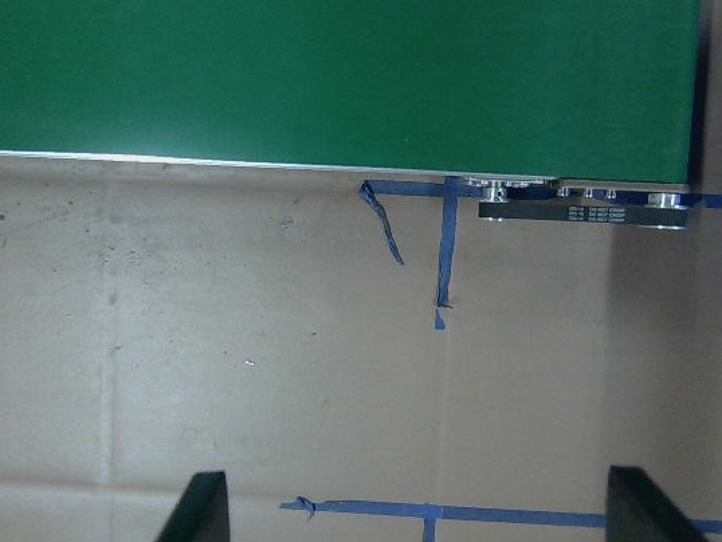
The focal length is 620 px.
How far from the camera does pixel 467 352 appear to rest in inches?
18.06

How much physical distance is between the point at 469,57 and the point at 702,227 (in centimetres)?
21.6

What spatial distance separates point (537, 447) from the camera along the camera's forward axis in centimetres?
46.3

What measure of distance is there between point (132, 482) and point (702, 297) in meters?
0.444

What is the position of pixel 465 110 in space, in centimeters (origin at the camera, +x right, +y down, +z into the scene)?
(6.3, -9.7, 37.4)

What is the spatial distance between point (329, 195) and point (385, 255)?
0.060 meters

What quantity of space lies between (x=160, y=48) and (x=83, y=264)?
177mm

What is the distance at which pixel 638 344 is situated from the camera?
17.82 inches

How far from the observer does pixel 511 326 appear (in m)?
0.455

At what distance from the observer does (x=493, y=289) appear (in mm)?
454

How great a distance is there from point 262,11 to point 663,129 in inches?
9.89

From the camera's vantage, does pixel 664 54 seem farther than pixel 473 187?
No

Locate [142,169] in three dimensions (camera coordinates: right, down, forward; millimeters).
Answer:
(-159, -74, 456)

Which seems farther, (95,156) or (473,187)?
(473,187)

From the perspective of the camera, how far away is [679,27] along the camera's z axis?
0.364 meters

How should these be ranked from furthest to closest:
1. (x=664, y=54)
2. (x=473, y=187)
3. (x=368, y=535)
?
1. (x=368, y=535)
2. (x=473, y=187)
3. (x=664, y=54)

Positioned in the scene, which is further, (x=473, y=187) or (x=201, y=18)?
(x=473, y=187)

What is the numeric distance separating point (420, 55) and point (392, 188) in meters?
0.105

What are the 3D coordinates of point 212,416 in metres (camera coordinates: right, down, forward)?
(-0.111, 0.109, 0.471)

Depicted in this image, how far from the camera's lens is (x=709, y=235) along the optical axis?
0.443 m

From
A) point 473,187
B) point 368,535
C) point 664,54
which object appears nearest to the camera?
point 664,54

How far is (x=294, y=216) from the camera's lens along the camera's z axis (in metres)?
0.455

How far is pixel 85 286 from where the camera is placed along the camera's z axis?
46.6 cm
